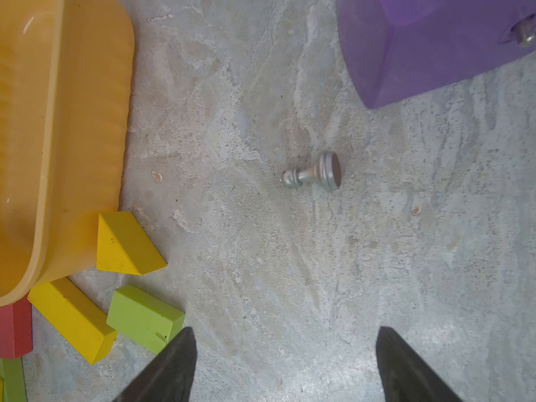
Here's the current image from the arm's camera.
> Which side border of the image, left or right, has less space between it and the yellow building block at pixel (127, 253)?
Left.
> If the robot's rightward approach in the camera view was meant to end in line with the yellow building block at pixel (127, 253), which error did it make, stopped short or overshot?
Overshot.
